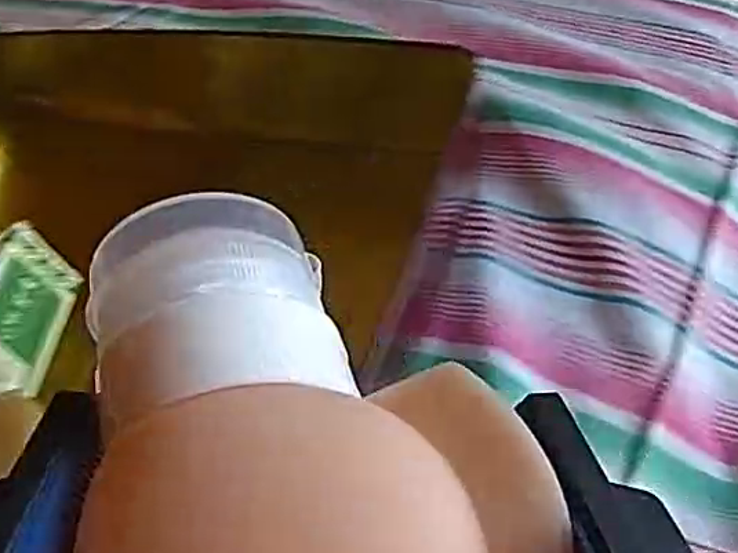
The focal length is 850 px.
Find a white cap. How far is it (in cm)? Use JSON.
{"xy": [207, 276], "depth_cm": 11.3}
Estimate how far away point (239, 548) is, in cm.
8.1
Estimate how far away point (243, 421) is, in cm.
9.1
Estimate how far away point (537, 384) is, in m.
0.245
